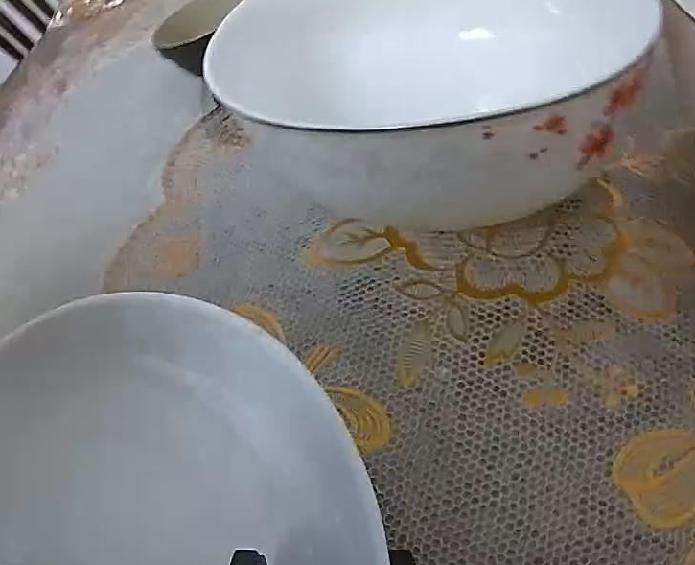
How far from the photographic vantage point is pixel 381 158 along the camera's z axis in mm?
126

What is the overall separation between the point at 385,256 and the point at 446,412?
5.6 cm

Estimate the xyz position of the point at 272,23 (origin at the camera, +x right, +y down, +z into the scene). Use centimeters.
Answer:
(-2.3, -8.7, 18.2)

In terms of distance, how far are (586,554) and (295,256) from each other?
0.125 metres

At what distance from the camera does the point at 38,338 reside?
0.166 m

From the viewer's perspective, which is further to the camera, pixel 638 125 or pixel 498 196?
pixel 638 125

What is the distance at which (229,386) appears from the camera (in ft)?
0.478

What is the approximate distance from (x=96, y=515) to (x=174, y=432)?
0.034 metres

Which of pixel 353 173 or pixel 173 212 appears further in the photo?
pixel 173 212

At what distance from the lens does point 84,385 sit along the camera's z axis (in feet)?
0.525

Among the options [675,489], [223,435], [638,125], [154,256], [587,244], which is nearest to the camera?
[675,489]

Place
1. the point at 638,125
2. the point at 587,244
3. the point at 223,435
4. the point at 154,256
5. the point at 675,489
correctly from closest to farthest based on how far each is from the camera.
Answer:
the point at 675,489
the point at 223,435
the point at 587,244
the point at 638,125
the point at 154,256

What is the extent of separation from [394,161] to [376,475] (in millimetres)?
75

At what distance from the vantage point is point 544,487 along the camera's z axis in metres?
0.127

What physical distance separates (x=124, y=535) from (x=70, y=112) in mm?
275

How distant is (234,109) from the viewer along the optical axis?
0.137 m

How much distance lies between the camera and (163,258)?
211 mm

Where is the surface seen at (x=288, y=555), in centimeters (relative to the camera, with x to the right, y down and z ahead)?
(-1.3, 6.1, 12.2)

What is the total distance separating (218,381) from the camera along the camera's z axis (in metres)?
0.148

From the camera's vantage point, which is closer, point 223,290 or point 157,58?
point 223,290

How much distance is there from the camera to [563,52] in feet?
0.551

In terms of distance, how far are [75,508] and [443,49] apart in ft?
0.619

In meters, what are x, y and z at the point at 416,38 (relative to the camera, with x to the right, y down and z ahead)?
(0.024, -0.087, 0.196)
